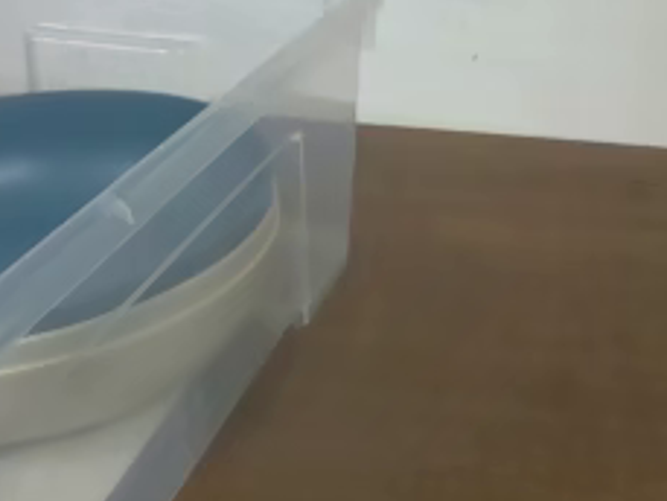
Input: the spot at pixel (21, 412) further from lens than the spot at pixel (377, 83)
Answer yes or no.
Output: No.
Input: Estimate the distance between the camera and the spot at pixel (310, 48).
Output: Approx. 0.349 m.
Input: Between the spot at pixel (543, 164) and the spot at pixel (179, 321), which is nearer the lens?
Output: The spot at pixel (179, 321).
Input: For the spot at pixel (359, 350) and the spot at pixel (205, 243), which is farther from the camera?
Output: The spot at pixel (359, 350).
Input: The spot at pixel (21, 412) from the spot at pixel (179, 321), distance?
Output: Approx. 0.060 m.
